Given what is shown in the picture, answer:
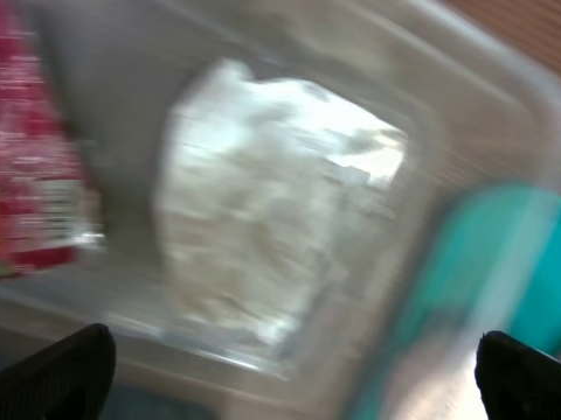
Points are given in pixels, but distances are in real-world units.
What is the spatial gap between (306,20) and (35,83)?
127 millimetres

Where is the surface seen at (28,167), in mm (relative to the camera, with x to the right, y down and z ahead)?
(-117, -20, 180)

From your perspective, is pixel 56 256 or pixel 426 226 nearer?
pixel 56 256

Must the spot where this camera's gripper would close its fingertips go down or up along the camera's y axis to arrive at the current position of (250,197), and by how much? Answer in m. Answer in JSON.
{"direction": "up", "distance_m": 0.039}

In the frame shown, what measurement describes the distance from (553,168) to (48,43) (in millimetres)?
281

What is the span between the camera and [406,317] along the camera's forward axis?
228mm

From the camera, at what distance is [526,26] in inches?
7.99

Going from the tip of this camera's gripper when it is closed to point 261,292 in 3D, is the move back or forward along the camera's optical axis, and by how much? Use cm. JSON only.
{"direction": "forward", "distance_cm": 7.5}

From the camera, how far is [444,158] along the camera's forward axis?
0.700 feet

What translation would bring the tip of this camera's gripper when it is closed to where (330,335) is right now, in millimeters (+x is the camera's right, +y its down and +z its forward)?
(26, 40, 128)

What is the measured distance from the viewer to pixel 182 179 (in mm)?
175

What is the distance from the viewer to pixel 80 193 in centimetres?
18.8

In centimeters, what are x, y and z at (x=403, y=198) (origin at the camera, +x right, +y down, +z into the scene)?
(6.9, -0.6, 21.0)

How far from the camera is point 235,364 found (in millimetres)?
220

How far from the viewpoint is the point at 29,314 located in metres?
0.21

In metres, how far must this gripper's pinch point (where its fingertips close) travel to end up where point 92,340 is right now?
0.05

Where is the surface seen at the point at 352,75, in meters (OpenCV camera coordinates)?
(0.038, -0.070, 0.196)

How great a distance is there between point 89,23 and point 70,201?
8.4 centimetres

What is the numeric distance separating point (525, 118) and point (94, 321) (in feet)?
0.88

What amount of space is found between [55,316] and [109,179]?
82 millimetres

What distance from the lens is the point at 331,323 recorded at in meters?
0.22

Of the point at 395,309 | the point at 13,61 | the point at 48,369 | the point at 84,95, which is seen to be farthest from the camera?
the point at 395,309

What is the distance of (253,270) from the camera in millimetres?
168

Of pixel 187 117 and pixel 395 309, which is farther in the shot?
pixel 395 309

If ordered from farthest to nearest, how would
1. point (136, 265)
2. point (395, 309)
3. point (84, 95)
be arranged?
point (395, 309) > point (136, 265) > point (84, 95)

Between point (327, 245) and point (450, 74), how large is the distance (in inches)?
4.62
